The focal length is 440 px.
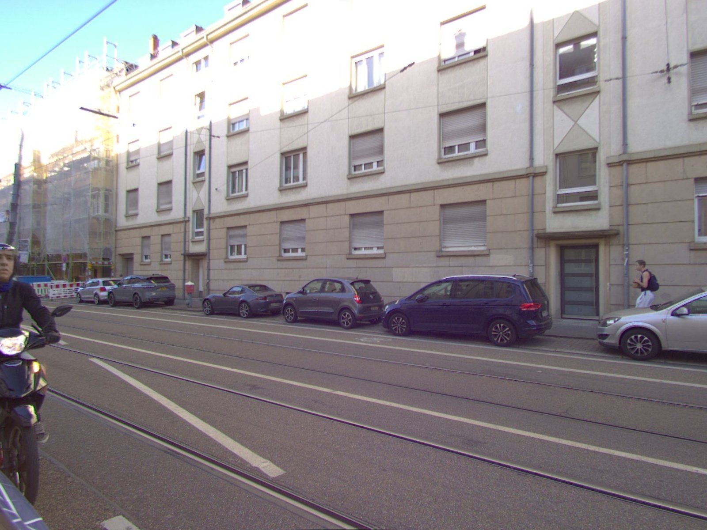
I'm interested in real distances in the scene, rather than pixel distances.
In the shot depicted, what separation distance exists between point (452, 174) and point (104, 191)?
2558 cm

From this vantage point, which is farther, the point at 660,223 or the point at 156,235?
the point at 156,235

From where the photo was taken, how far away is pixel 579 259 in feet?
44.1

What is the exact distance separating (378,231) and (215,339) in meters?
8.79

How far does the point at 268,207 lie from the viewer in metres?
21.1

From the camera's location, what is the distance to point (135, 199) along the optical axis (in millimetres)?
29748

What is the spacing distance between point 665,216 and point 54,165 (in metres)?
38.6

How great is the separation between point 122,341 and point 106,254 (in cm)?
2370

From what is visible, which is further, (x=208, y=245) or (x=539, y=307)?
(x=208, y=245)

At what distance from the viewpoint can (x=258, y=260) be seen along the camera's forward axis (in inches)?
850

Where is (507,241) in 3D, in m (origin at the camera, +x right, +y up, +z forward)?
(4.95, 0.72, 14.22)

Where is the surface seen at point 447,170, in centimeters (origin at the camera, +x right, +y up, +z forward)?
(330, 323, 1558)

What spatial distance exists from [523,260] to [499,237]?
1062 millimetres

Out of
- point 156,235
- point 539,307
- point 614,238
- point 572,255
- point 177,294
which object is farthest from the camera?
point 156,235

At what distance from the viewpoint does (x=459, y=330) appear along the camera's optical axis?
36.0 ft

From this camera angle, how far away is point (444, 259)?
613 inches

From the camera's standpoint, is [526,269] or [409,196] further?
[409,196]

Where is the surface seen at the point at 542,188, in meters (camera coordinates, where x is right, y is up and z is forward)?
(5.80, 2.29, 13.64)

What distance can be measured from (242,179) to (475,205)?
12.8 m

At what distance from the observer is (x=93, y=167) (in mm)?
29713

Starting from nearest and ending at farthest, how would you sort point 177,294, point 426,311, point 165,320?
point 426,311 → point 165,320 → point 177,294

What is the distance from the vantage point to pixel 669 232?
460 inches

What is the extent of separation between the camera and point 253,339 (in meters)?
10.6
